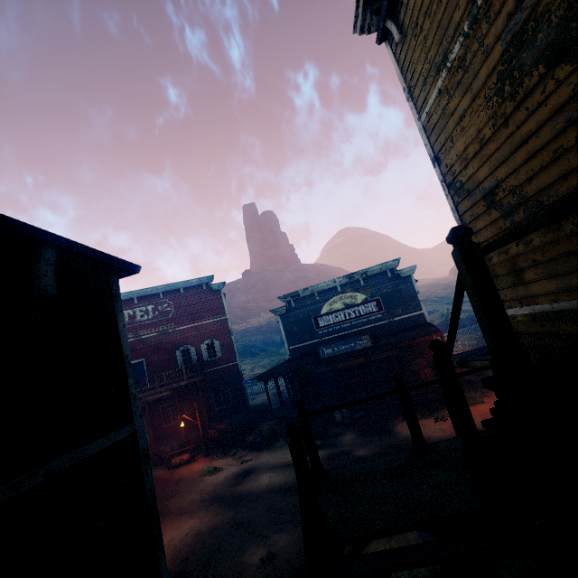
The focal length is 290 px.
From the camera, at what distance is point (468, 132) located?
15.0 ft

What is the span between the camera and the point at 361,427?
1583 centimetres

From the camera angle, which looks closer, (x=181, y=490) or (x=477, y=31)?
(x=477, y=31)

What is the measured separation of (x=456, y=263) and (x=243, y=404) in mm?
24434

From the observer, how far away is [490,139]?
13.8 ft

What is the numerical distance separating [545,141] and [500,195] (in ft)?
3.25

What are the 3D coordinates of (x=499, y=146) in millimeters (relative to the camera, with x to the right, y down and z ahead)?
(2967, -2001, 4066)

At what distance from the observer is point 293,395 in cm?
2023

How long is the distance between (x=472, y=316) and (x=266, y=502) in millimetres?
44884

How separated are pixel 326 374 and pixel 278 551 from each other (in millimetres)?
19429

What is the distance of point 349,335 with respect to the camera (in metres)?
20.5

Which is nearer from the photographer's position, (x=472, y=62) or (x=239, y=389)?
(x=472, y=62)

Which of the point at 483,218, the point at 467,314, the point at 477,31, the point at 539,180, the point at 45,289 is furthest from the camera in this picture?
the point at 467,314

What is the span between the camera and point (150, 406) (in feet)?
73.7

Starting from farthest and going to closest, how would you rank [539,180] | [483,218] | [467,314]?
[467,314], [483,218], [539,180]

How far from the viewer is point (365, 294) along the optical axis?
20.5 m

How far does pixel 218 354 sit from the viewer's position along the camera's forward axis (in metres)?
24.5

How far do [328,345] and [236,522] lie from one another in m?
10.8

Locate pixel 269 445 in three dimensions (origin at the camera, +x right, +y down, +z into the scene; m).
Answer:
(-1.10, 8.84, 16.31)

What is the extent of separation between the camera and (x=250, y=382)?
43.1m

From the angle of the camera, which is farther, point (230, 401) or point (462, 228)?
point (230, 401)

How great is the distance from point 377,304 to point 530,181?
16884mm

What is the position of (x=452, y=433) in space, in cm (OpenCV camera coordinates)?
(689, 610, 1216)
